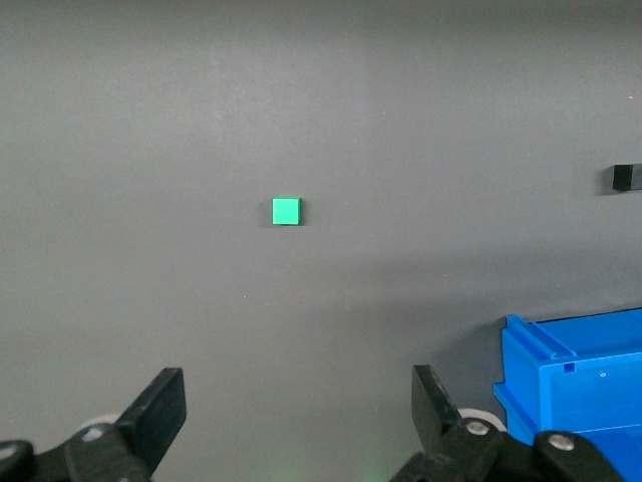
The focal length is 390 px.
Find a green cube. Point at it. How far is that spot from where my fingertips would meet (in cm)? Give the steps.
Where the fingertips would meet: pixel (299, 392), depth: about 16.4 cm
Green cube: pixel (286, 211), depth: about 54.9 cm
Forward = object depth - fingertip depth = 54.9 - 16.4 = 38.5 cm
Right of the fingertips: about -4.3 cm
Down from the fingertips: about -11.0 cm
Total distance = sqrt(forward^2 + right^2 + down^2) = sqrt(38.5^2 + (-4.3)^2 + (-11.0)^2) = 40.3 cm
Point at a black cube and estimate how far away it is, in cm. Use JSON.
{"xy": [624, 178], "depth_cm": 53.9}
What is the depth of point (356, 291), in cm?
59.5
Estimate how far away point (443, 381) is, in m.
0.622
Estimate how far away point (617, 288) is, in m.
0.590
